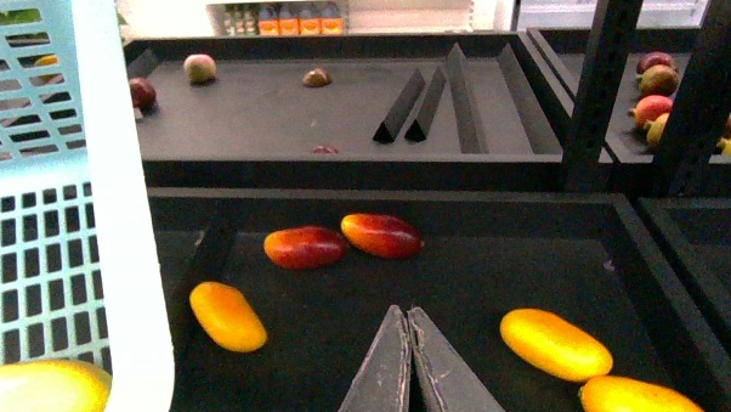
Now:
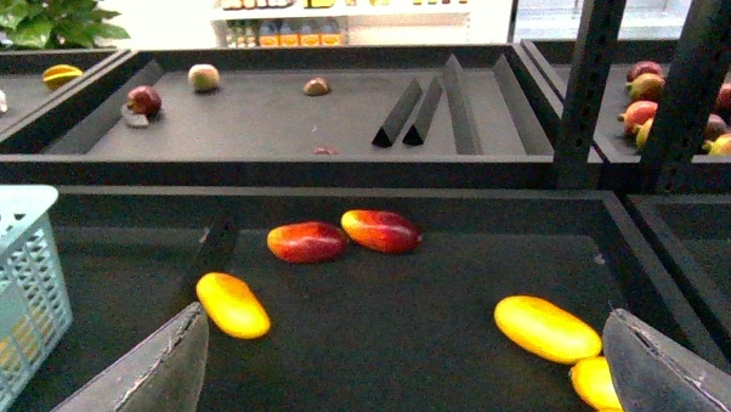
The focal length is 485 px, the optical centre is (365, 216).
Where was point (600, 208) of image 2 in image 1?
[611, 213]
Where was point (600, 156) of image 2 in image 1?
[611, 156]
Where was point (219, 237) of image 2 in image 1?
[214, 241]
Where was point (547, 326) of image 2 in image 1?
[555, 342]
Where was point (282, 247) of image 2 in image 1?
[279, 253]
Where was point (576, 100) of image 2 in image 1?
[588, 100]
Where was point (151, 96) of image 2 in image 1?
[145, 89]
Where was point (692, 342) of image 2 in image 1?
[706, 358]
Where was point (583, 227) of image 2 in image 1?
[592, 231]
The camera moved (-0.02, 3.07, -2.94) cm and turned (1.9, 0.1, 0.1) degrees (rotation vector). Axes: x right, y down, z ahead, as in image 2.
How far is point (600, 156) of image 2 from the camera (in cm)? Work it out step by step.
Match in image 1: (611, 156)
Lens distortion: small
Corrected for the turn = (611, 156) rotated by (-1.9, -0.1, -0.1) degrees = (609, 172)
Shift in y = 172 - 156 = 16 px
Pixels from centre = 172 - 216 = -44 px
Depth = (focal length × move down - pixels from centre × move ahead) / shift = (485 × 3.07 - (-44) × (-2.94)) / 16 = (1488.95 - 129.36) / 16 = 1359.59 / 16 = 85.0 cm
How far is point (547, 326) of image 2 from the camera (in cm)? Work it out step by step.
Match in image 1: (555, 342)
Lens distortion: small
Corrected for the turn = (555, 342) rotated by (-1.9, -0.1, -0.1) degrees = (556, 359)
Shift in y = 359 - 326 = 33 px
Pixels from centre = 359 - 216 = 143 px
Depth = (focal length × move down - pixels from centre × move ahead) / shift = (485 × 3.07 - 143 × (-2.94)) / 33 = (1488.95 - (-420.42)) / 33 = 1909.37 / 33 = 57.9 cm
